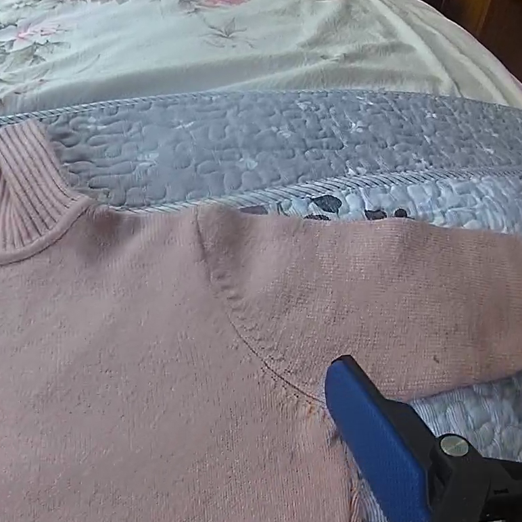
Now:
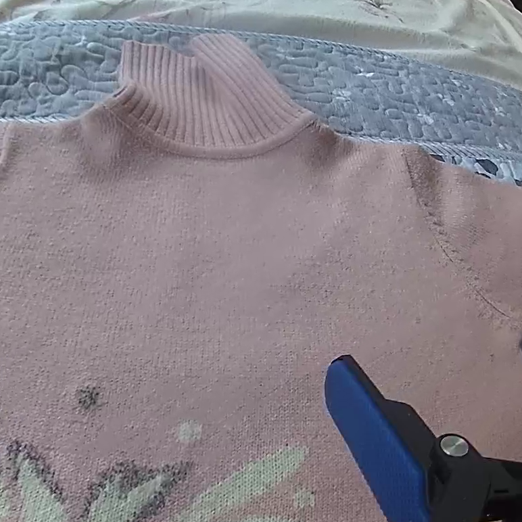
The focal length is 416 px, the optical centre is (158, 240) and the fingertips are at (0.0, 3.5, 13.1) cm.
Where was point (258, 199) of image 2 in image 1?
[30, 302]
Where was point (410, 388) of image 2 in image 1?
[168, 499]
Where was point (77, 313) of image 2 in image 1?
out of view
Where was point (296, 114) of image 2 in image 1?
[69, 204]
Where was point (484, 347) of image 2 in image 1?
[281, 443]
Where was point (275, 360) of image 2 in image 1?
[20, 471]
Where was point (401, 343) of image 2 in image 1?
[162, 449]
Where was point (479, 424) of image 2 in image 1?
out of view
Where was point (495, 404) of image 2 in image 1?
[293, 510]
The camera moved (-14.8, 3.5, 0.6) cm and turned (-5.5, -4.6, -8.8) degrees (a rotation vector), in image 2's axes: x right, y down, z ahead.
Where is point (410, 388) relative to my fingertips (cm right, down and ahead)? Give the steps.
Match in image 1: (168, 499)
Lens distortion: too large to triangulate
Depth by eye ≈ 20.4 cm
Right of the camera ≈ 15.1 cm
Down from the camera ≈ 8.8 cm
From the fingertips = (right, down, depth) − fingertips = (15.1, 8.8, 20.4) − (0.0, 3.5, 13.1) = (15.1, 5.3, 7.3) cm
Between the fingers? no
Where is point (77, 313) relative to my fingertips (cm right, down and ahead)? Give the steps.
Match in image 1: out of view, so can't triangulate
Depth by eye ≈ 23.4 cm
Right of the camera ≈ -4.7 cm
Down from the camera ≈ 4.2 cm
From the fingertips = (right, down, depth) − fingertips = (-4.7, 4.2, 23.4) − (0.0, 3.5, 13.1) = (-4.7, 0.7, 10.3) cm
Between the fingers? no
